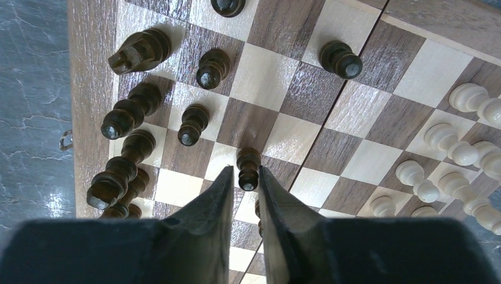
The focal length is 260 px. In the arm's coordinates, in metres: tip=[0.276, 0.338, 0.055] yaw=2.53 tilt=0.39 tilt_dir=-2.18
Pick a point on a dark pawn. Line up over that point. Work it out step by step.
Dark pawn: at (340, 61)
Spot straight below the gripper: (245, 172)
Error right in the image ≈ 0.042 m
Error up in the image ≈ 0.065 m
Image right, in the arm's axes = (cos(yaw), sin(yaw)) = (cos(2.53), sin(2.53)) = (-0.819, 0.574)
Image up, in the arm's axes = (-sin(yaw), cos(yaw)) = (-0.574, -0.819)
Move = error right × image right + error up × image up = 0.042 × (-0.819, 0.574) + 0.065 × (-0.574, -0.819) = (-0.072, -0.029) m
New position = tip + move = (0.276, 0.338) + (-0.072, -0.029) = (0.204, 0.309) m
Length of the move = √((-0.072)² + (-0.029)²) = 0.078 m
Already lined up (within 0.02 m)? 0.078 ≥ 0.02, so no
